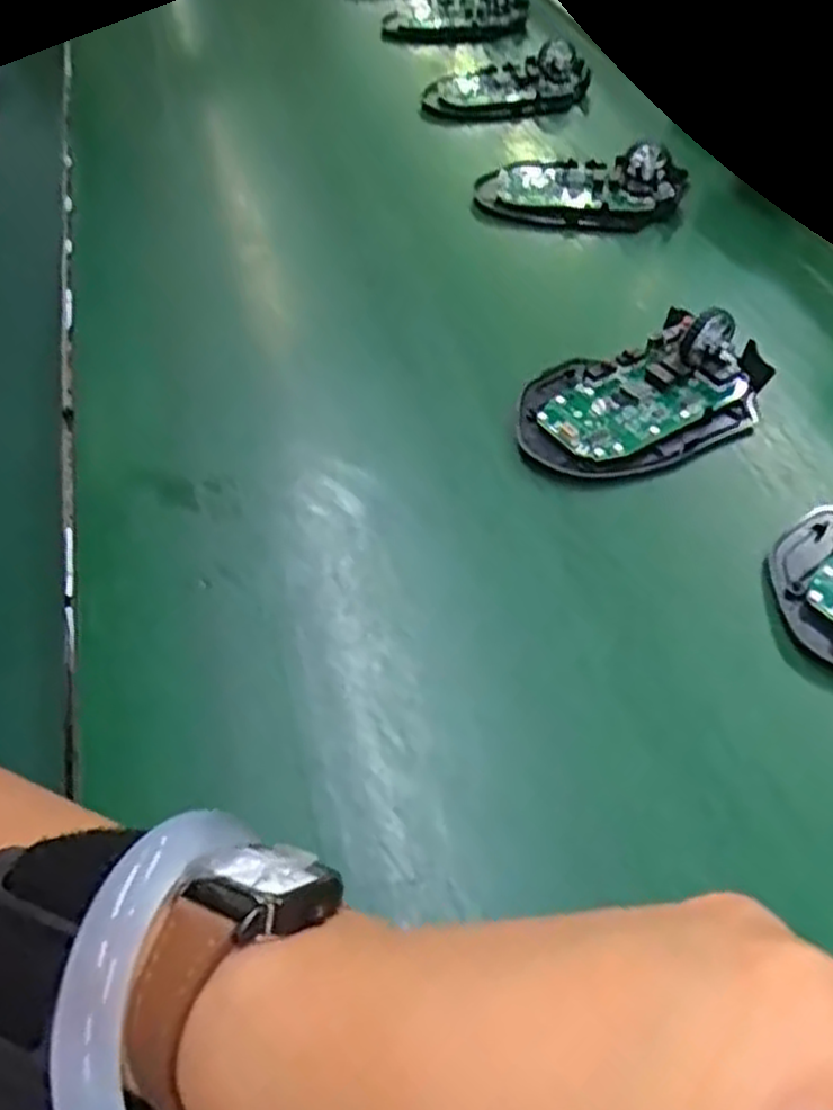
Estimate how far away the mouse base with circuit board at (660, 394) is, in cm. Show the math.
Opposite edges: (526, 458), (757, 344)
Real size ~ 10.7 cm
Size in the image = sqrt((757 - 526)**2 + (458 - 344)**2) = 258 px
Focal length ~ 880 px
Depth = focal length * real size / size in the image = 880 * 10.7 / 258 = 36.5 cm
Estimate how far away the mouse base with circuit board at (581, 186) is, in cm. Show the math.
Opposite edges: (479, 211), (688, 176)
Real size ~ 11.7 cm
Size in the image = sqrt((688 - 479)**2 + (211 - 176)**2) = 212 px
Depth = focal length * real size / size in the image = 880 * 11.7 / 212 = 48.6 cm
